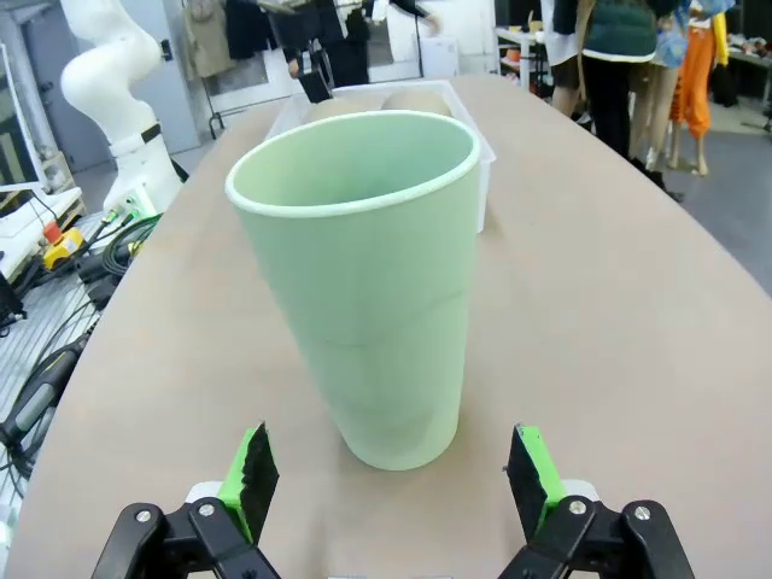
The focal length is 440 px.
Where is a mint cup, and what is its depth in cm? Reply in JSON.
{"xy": [355, 204], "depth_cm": 11.0}
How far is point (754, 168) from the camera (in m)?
2.261
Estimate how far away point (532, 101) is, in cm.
67.5
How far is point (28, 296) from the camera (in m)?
0.701
